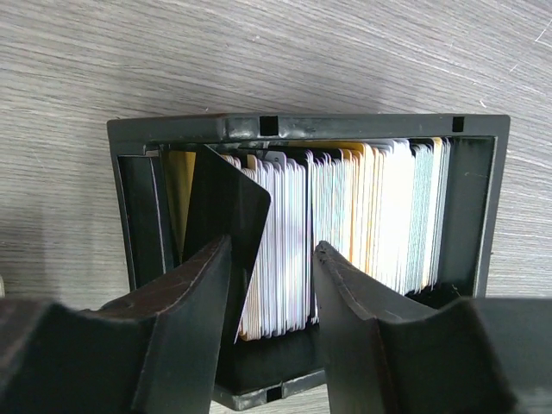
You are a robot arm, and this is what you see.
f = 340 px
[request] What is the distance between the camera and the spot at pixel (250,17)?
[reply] 182 millimetres
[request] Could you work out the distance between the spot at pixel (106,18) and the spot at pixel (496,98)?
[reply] 269 millimetres
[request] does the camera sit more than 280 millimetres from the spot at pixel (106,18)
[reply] no
